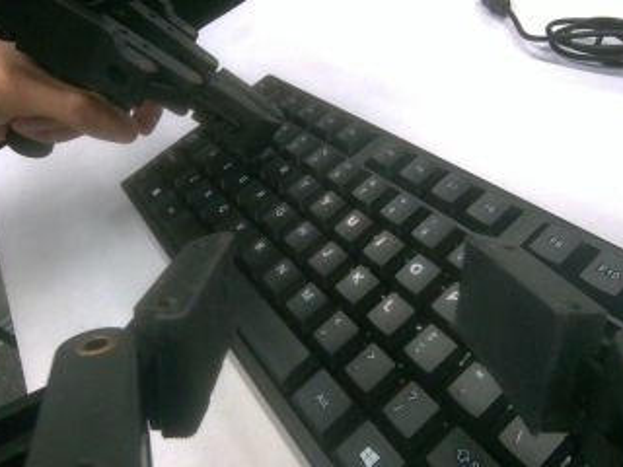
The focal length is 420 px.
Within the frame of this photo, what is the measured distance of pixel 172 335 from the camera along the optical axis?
67 millimetres

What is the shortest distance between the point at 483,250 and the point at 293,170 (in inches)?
5.69

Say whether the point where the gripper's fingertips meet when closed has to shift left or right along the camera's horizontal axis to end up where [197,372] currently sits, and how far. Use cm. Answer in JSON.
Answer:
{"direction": "left", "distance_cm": 2.8}

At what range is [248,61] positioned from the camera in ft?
1.180

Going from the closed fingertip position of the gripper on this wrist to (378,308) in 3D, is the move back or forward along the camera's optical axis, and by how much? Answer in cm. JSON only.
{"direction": "forward", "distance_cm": 4.5}

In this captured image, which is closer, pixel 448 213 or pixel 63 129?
pixel 448 213

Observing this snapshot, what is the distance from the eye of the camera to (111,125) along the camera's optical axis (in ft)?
0.693

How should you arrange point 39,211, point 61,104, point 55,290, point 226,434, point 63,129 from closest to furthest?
point 226,434
point 61,104
point 63,129
point 55,290
point 39,211

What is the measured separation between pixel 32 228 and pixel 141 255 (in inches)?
4.36

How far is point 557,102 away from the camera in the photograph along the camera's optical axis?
22.7 centimetres

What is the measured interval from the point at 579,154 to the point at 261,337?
0.170m

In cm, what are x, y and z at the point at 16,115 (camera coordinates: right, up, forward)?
(-14.4, 5.7, 20.4)

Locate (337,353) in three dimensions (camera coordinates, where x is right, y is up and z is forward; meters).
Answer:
(0.009, -0.043, 0.152)

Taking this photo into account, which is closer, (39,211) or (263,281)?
(263,281)

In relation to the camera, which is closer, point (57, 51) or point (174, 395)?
point (174, 395)

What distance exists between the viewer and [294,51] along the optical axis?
1.139ft

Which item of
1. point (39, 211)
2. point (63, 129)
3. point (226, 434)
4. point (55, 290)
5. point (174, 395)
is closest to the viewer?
point (174, 395)

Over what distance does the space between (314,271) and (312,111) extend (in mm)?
110

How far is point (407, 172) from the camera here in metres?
0.194

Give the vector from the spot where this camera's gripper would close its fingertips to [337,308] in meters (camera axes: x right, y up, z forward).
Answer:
(0.002, -0.023, 0.056)

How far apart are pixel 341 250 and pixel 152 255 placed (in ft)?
0.399

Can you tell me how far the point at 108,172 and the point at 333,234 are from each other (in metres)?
0.206

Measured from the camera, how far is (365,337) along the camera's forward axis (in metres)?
0.155

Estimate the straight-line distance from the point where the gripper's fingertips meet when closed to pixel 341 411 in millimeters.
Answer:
59

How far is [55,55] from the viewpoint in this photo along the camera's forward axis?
172mm

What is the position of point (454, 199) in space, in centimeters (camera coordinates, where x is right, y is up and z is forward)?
(5.9, 1.4, 17.6)

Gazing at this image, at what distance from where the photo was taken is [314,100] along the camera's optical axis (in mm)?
257
